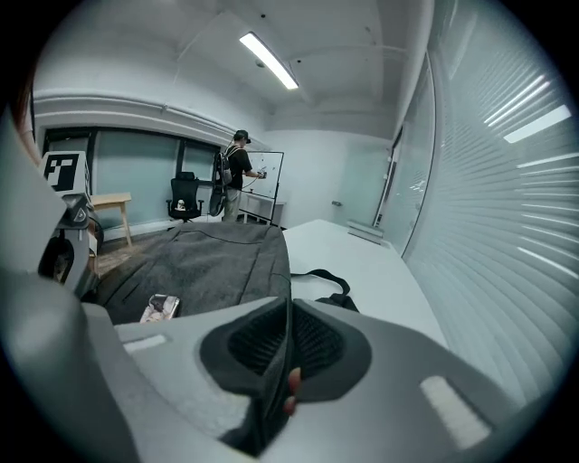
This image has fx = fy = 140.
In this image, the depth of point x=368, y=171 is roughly 231.3 centimeters.
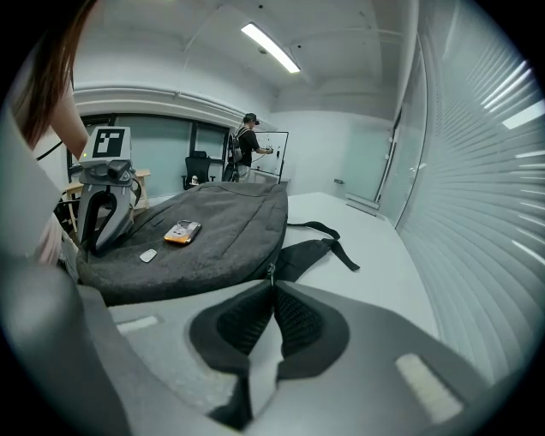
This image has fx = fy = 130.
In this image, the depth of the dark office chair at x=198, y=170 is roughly 245.0 centimeters.
